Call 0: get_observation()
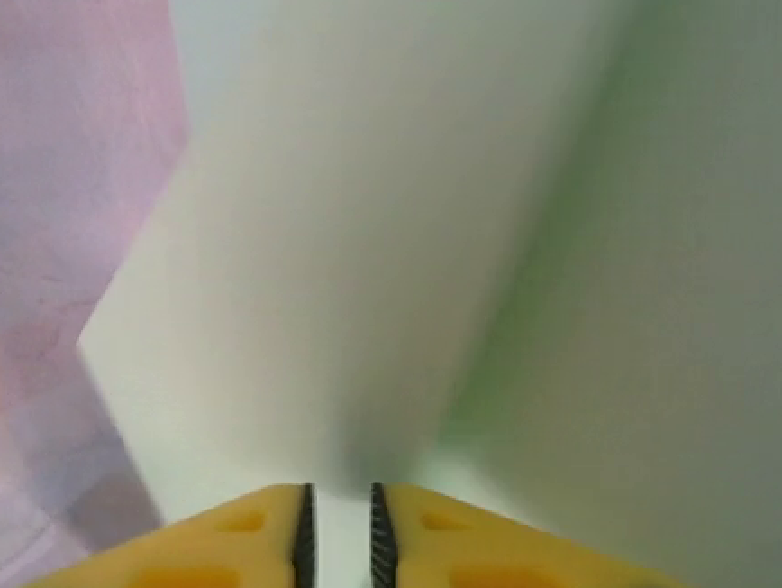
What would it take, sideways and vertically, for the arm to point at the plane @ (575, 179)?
25 millimetres to the right and 46 millimetres up should do it.

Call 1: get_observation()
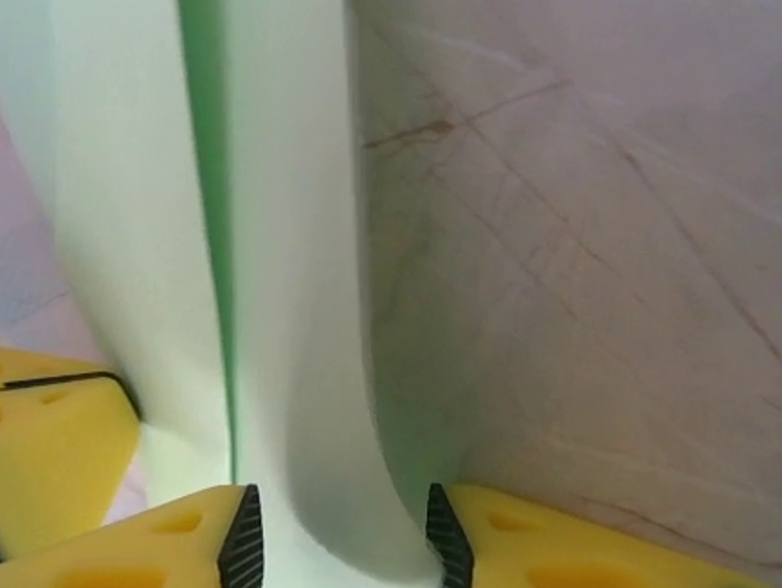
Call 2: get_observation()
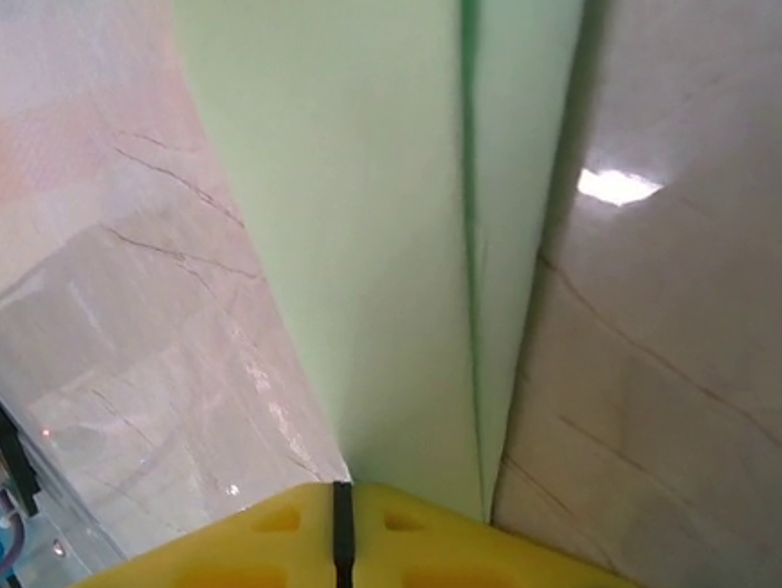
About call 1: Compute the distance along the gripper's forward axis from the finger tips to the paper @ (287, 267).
Close to 15 millimetres.

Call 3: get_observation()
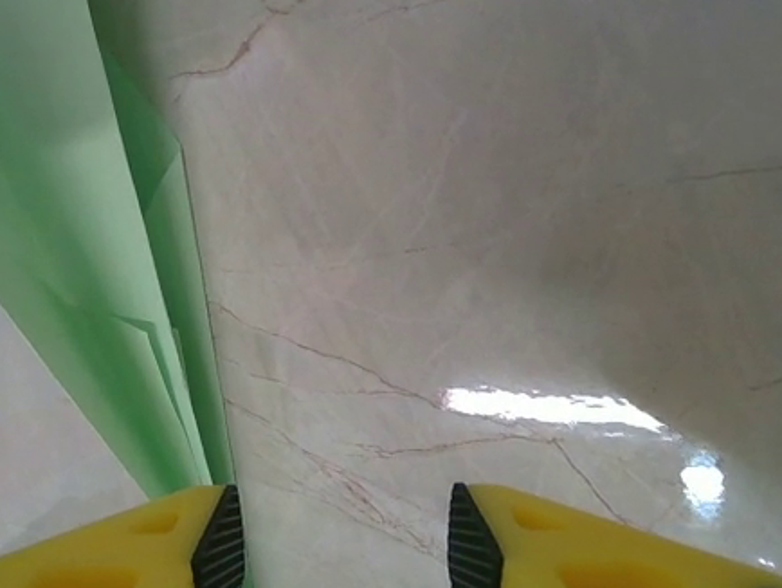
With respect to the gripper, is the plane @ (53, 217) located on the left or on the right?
left

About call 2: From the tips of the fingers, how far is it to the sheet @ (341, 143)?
The fingertips are 51 millimetres from the sheet @ (341, 143).

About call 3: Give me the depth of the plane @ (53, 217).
Estimated at 178 millimetres.

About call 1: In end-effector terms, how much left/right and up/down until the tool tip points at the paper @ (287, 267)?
Correction is 7 millimetres to the left and 30 millimetres up.

